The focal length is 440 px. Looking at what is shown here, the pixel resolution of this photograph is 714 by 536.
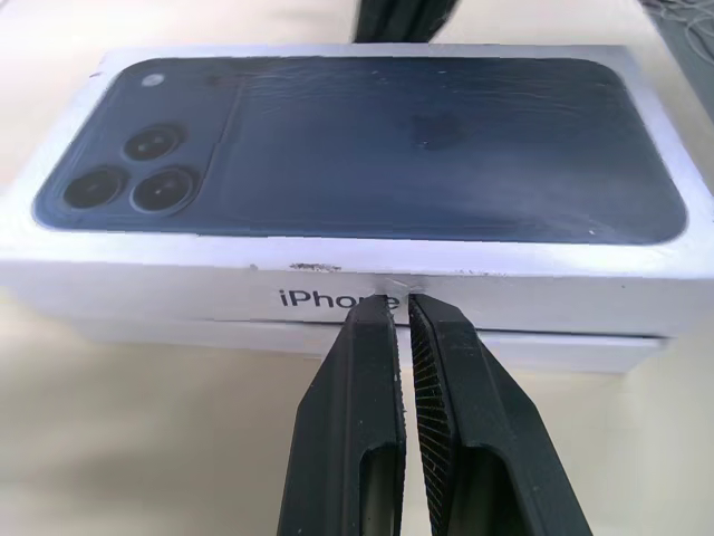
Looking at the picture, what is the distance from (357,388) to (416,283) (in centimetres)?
3.6

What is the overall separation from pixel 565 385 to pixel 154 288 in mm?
122

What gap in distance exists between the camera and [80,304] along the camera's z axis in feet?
0.40

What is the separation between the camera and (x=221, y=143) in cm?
12.0

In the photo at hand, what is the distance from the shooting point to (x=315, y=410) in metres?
0.06

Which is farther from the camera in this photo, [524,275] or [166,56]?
[166,56]

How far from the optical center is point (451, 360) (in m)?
0.07

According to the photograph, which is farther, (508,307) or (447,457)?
(508,307)

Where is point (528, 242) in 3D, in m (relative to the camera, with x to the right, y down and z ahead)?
(0.037, -0.006, 0.096)

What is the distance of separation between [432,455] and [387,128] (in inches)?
3.33

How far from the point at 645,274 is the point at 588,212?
18mm

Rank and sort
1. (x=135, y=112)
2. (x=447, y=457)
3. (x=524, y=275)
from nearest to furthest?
(x=447, y=457) < (x=524, y=275) < (x=135, y=112)

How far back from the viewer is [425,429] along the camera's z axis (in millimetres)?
72

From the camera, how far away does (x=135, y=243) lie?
0.337 ft

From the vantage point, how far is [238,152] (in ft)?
0.39

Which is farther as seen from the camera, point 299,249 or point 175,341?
point 175,341

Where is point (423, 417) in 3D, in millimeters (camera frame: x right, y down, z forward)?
(11, 25, 75)

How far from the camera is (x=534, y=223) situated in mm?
99

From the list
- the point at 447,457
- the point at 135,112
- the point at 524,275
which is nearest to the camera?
the point at 447,457

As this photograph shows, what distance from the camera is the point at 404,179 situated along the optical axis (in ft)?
0.35

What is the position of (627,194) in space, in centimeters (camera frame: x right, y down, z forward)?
(6.4, -1.8, 10.4)

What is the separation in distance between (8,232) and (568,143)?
0.14 meters

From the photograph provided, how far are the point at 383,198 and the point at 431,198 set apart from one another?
0.01 m
